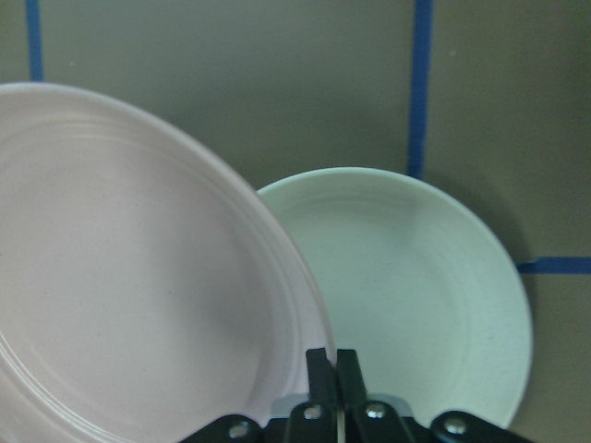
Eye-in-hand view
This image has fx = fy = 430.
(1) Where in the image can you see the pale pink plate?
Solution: column 139, row 295
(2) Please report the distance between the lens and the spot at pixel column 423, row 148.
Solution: ~251 mm
